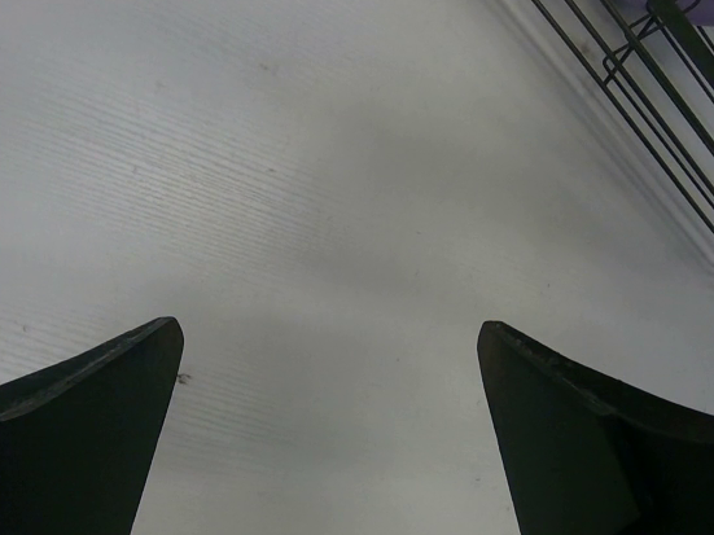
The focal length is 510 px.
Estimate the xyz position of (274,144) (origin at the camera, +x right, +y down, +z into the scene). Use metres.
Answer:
(-0.048, -0.072, 0.294)

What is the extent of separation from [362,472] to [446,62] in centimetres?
26.8

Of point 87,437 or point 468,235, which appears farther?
point 468,235

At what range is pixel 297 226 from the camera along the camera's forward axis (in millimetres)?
300

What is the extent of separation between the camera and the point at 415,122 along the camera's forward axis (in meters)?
0.32

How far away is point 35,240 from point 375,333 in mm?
195

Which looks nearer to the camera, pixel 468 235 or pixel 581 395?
pixel 581 395

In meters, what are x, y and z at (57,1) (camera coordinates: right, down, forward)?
(-0.154, -0.137, 0.256)

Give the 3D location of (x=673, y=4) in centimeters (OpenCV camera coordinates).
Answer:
(15.5, -12.9, 24.9)

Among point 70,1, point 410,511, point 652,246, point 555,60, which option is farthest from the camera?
point 652,246

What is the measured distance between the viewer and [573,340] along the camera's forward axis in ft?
1.21

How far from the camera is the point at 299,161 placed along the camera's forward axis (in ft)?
0.98

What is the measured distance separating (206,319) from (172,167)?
0.09m

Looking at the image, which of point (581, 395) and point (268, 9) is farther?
point (268, 9)

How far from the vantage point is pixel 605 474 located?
3.08 inches

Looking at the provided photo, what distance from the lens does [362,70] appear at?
31.0 centimetres

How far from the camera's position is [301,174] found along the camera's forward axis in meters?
0.30

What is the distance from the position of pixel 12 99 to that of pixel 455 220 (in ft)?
0.85

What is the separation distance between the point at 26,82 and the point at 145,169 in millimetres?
70

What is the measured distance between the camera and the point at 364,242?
31.4 cm

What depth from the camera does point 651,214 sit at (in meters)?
0.39

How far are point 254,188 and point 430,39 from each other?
150mm

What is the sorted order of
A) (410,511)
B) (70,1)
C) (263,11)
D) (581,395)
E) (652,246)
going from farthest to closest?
1. (652,246)
2. (410,511)
3. (263,11)
4. (70,1)
5. (581,395)
